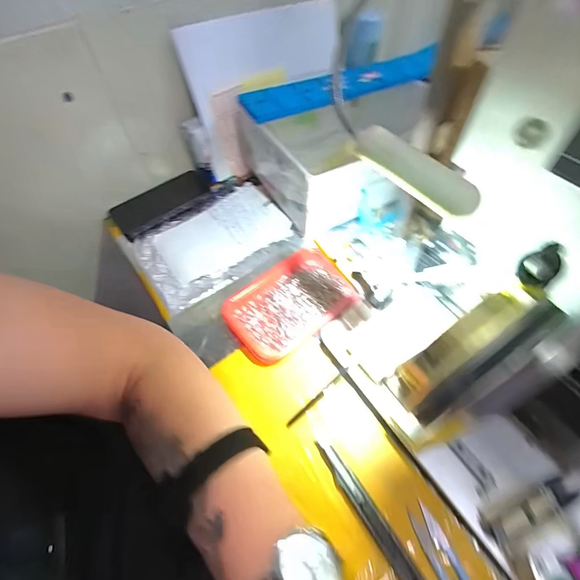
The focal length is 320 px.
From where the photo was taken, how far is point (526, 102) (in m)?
0.215

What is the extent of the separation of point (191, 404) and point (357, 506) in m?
0.180

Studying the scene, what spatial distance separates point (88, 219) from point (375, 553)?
0.634 meters

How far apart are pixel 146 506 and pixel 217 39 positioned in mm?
617

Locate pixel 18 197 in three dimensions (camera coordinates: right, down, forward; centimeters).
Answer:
(-43.7, -14.9, 52.1)

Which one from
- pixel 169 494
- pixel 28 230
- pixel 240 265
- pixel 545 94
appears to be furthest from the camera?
pixel 28 230

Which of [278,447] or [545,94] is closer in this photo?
[545,94]

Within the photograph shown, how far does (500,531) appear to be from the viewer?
0.267 meters

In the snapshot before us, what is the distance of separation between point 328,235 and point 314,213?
0.058 metres

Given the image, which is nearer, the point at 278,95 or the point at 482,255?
the point at 482,255

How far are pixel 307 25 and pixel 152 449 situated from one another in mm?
660

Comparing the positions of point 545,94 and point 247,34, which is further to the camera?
point 247,34

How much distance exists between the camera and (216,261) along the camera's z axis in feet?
1.582

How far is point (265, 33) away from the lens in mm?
516

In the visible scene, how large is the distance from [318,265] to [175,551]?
0.351 metres

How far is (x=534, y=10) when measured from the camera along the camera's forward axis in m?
0.187

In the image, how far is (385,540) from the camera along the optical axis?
0.283 meters

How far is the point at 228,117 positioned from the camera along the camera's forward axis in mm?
526

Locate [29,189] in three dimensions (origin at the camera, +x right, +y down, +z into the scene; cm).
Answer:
(-41.4, -16.0, 51.4)

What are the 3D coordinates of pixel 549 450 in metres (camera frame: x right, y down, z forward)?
(0.245, 0.151, 0.305)

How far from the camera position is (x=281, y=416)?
13.60 inches

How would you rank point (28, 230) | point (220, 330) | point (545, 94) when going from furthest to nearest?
1. point (28, 230)
2. point (220, 330)
3. point (545, 94)

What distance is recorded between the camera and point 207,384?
0.930 feet
